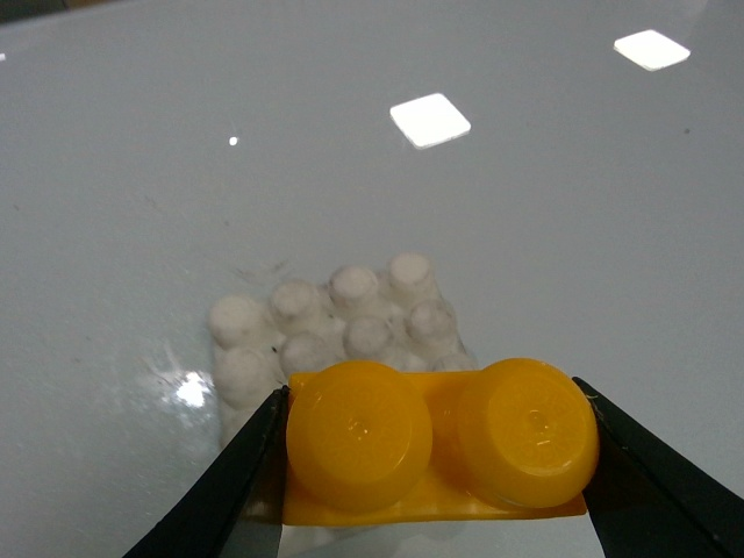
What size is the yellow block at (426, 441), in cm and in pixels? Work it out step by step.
Real size ≈ 5.4 cm
Edge pixels: (287, 445), (596, 438)
Apparent size = √((596 − 287)² + (445 − 438)²) = 309 px
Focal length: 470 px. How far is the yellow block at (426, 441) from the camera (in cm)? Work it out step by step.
Distance from the camera = focal length × real size / apparent size = 470 × 5.4 / 309 = 8.2 cm
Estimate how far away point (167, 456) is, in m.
0.218
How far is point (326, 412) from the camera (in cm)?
8.0
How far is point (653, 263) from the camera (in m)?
0.286
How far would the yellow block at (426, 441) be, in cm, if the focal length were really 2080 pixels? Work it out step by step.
Distance from the camera = focal length × real size / apparent size = 2080 × 5.4 / 309 = 36.3 cm
